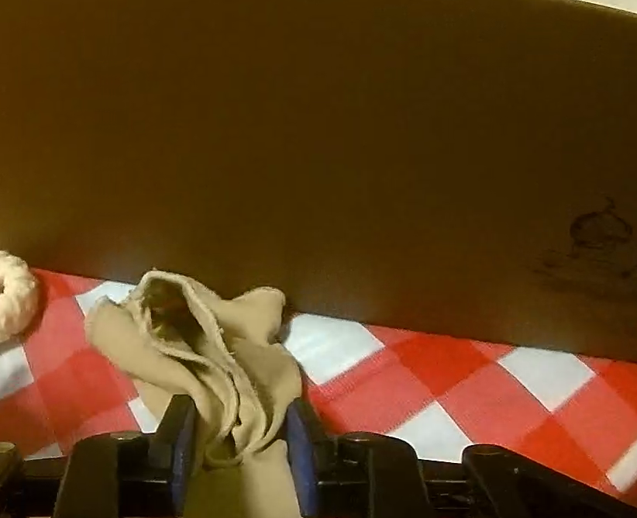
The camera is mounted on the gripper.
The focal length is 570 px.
What is the range offset of pixel (328, 265) behind pixel (398, 139)?
[A] 3.7 cm
[B] 7.4 cm
-> A
Distance between pixel (328, 265) and pixel (401, 59) please
[A] 3.8 cm
[B] 7.4 cm
-> B
Need depth of pixel (301, 88) from the camera.
[A] 23.1 cm
[B] 8.3 cm
[C] 13.8 cm
[D] 5.0 cm
-> C
